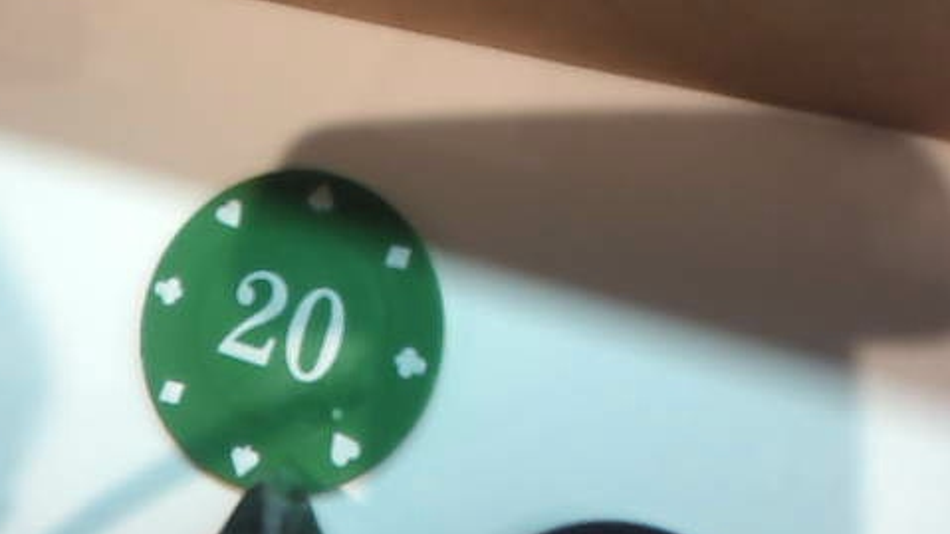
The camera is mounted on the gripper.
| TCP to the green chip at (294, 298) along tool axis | 0.9 in |
